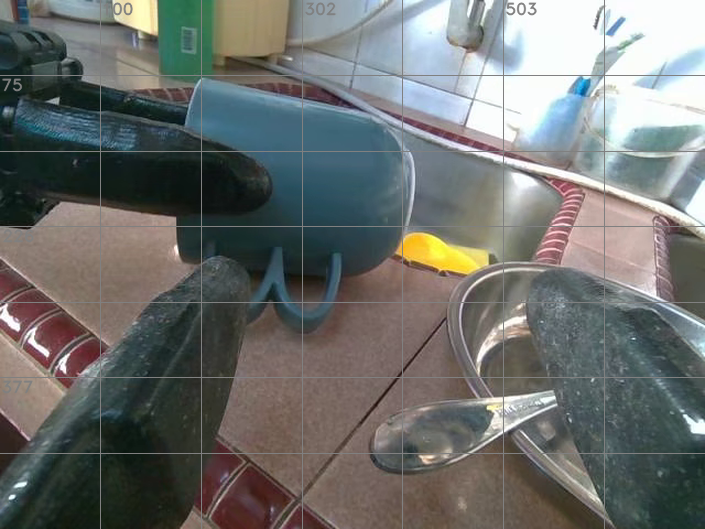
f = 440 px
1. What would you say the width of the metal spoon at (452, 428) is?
1.3 cm.
